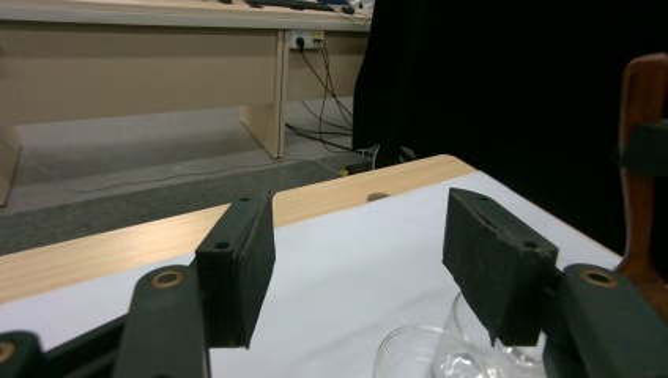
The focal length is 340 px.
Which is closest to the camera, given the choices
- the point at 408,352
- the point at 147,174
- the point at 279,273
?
the point at 408,352

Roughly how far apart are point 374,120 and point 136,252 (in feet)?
4.680

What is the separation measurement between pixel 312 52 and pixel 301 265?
4.879ft

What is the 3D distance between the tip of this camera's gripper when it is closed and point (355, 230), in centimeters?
33.6

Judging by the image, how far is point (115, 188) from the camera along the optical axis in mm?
1536

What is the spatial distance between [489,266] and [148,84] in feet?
5.181

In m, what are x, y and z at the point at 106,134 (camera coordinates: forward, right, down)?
(1.925, -1.287, -0.314)

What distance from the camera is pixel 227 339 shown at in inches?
2.95

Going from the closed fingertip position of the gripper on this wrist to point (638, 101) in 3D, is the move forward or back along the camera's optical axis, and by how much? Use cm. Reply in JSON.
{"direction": "forward", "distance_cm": 4.7}

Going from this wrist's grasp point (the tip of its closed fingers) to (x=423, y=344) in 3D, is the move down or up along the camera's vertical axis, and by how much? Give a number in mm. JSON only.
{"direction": "down", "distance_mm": 102}

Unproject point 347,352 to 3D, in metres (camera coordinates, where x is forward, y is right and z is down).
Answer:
(0.305, 0.013, 0.146)

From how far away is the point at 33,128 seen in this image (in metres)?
1.866

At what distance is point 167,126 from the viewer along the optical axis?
2.095 metres

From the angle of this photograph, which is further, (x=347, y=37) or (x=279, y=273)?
(x=347, y=37)

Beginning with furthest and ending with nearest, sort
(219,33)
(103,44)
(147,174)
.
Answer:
(147,174) > (219,33) > (103,44)

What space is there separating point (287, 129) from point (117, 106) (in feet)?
3.432

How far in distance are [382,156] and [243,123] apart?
1.012 m

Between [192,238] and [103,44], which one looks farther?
[103,44]

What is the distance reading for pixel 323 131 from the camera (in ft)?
7.509

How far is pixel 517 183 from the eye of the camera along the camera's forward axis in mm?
1283

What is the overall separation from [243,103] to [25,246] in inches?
39.65

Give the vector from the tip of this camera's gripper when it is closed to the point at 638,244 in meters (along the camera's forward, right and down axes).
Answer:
(0.062, 0.149, 0.021)

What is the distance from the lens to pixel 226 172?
175.0 cm

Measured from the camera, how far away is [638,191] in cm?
16.8

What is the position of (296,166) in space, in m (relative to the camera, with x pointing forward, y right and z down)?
(1.883, -0.198, -0.130)

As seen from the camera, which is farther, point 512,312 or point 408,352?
point 408,352

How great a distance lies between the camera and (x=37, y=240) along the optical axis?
1220 millimetres
